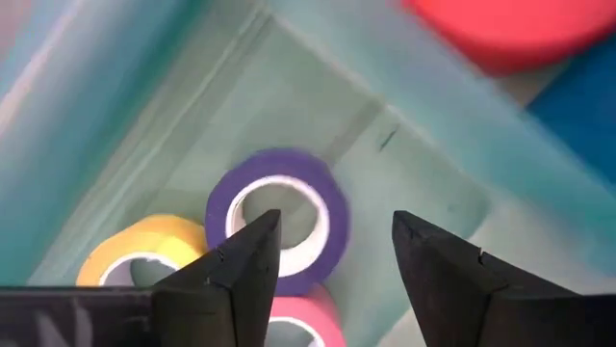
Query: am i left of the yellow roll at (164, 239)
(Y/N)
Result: N
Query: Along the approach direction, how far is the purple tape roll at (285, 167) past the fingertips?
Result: About 0.9 inches, forward only.
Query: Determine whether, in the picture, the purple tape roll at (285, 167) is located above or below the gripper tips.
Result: The purple tape roll at (285, 167) appears above the gripper tips in the picture.
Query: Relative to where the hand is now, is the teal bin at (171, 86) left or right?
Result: Left, I think.
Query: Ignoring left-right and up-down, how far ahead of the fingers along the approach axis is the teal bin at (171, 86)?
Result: Approx. 2.0 inches.
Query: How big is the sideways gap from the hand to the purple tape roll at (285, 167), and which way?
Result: 0.8 inches left to line up with the purple tape roll at (285, 167).
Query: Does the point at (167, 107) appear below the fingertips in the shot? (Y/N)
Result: N.
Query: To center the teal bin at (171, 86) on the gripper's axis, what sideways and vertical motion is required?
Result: To line the gripper up with the teal bin at (171, 86) in its own frame, it should move 2.9 inches left and 1.8 inches up.
